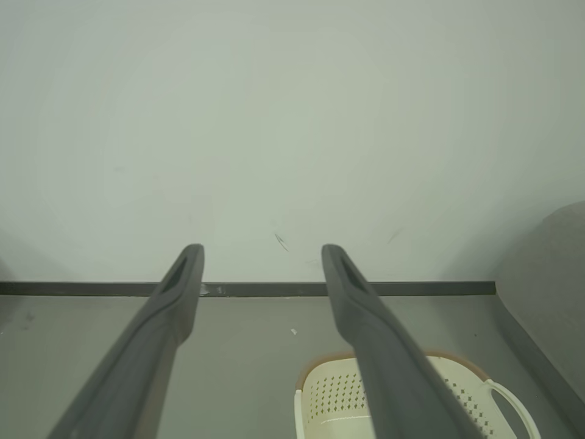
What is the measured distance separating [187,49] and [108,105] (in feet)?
0.585

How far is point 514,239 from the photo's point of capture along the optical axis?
68.7 centimetres

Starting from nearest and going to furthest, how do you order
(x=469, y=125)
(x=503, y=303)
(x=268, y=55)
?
1. (x=268, y=55)
2. (x=469, y=125)
3. (x=503, y=303)

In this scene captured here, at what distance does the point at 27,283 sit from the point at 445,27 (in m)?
1.057

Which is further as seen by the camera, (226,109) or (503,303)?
(503,303)

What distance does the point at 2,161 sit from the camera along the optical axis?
531 mm

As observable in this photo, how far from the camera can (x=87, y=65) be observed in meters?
0.453

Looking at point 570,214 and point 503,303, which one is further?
point 503,303

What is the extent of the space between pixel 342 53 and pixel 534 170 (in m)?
0.442

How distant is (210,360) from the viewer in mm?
584

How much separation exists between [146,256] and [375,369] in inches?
28.05

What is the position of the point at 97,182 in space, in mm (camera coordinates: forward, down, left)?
(571, -75, 397)

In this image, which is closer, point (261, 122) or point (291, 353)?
point (261, 122)

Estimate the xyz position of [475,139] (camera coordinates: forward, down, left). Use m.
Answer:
(0.554, -0.145, -0.332)

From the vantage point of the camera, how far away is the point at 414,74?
486 mm

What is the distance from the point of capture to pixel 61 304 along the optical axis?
659 mm

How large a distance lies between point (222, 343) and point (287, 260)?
0.227m

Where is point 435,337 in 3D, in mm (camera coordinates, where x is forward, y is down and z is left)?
(659, 251, -304)

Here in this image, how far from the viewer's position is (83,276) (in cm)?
70.8

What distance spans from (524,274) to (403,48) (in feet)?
1.516

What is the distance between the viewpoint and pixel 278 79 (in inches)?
19.03

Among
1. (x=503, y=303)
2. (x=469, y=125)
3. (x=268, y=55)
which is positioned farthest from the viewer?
(x=503, y=303)

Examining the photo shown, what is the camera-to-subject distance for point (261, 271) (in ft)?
2.350
